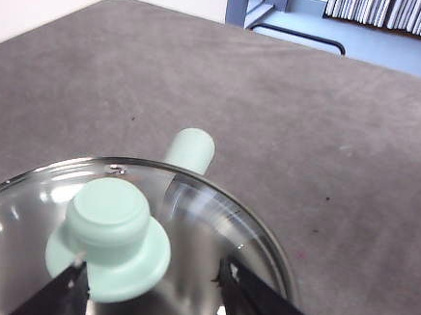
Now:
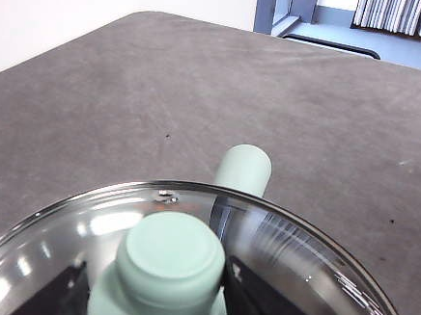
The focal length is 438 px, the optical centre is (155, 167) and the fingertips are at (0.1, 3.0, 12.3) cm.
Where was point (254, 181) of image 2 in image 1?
[198, 159]
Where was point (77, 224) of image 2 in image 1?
[40, 193]
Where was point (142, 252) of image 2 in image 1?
[85, 206]
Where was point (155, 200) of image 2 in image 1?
[107, 172]
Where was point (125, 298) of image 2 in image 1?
[74, 242]
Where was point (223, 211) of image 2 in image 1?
[164, 183]
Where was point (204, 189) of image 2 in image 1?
[147, 164]
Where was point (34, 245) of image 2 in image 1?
[5, 207]
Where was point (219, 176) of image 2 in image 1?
[168, 155]
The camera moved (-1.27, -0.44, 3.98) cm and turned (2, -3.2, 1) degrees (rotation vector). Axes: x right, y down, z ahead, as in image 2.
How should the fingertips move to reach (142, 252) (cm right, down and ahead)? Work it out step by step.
Match in image 1: (85, 206)
Lens distortion: small
Corrected for the turn = (85, 206) rotated by (-2, 3.2, -1) degrees = (110, 222)
Shift in x = 110 − 142 = -32 px
Pixels from centre = 110 − 155 = -45 px
Depth = (focal length × move right − pixels from centre × move ahead) / shift = (438 × (-1.27) − (-45) × 3.98) / (-32) = (-556.26 − (-179.1)) / (-32) = -377.16 / (-32) = 11.8 cm
Right of the camera = (x − centre x) × depth / focal length = (142 − 155) × 11.8 / 438 = -0.4 cm
Down from the camera = (y − centre y) × depth / focal length = (252 − 167) × 11.8 / 438 = 2.3 cm
Offset = (right, down, depth) − fingertips = (-0.4, 2.3, 11.8) − (0.1, 3.0, 12.3) = (-0.5, -0.7, -0.5) cm
Between the fingers? yes
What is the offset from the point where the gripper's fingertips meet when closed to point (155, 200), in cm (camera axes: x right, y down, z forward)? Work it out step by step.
Match in image 1: (107, 172)
Lens distortion: small
Corrected for the turn = (107, 172) rotated by (-2, 3.2, -1) degrees = (132, 188)
Shift in x = 132 − 155 = -23 px
Pixels from centre = 132 − 155 = -23 px
Depth = (focal length × move right − pixels from centre × move ahead) / shift = (438 × (-1.27) − (-23) × 3.98) / (-23) = (-556.26 − (-91.54)) / (-23) = -464.72 / (-23) = 20.2 cm
Right of the camera = (x − centre x) × depth / focal length = (155 − 155) × 20.2 / 438 = 0.0 cm
Down from the camera = (y − centre y) × depth / focal length = (200 − 167) × 20.2 / 438 = 1.5 cm
Offset = (right, down, depth) − fingertips = (0.0, 1.5, 20.2) − (0.1, 3.0, 12.3) = (-0.1, -1.5, 7.9) cm
Between the fingers? no
